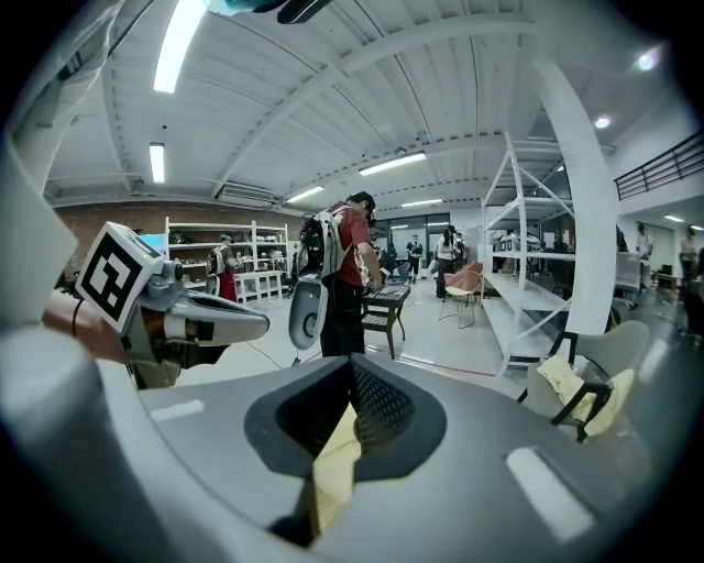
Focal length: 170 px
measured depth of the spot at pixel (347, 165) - 306.7 centimeters
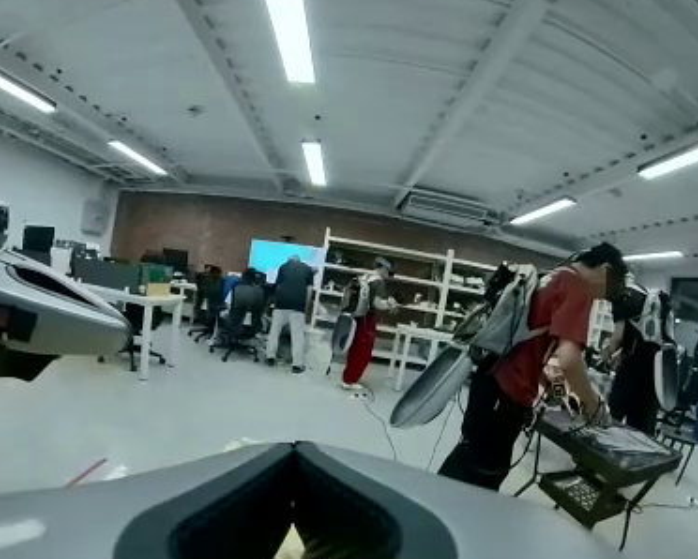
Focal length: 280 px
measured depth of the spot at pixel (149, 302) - 198.5 centimeters
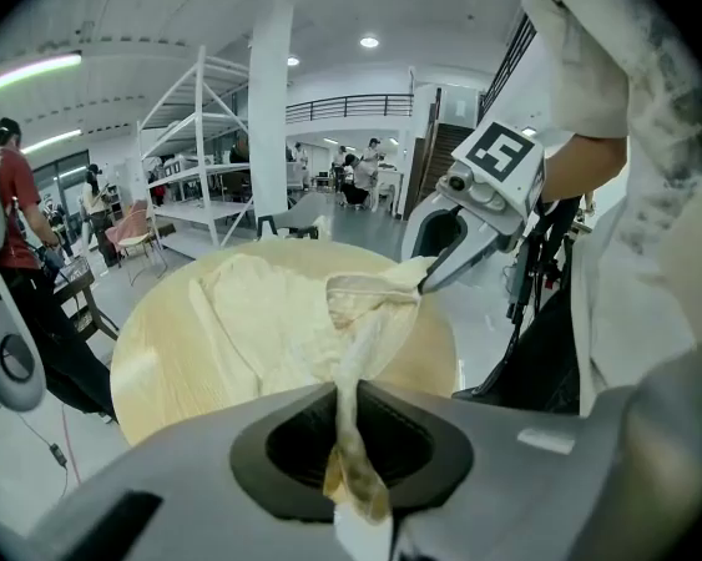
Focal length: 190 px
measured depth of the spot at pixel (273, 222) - 130.9 centimeters
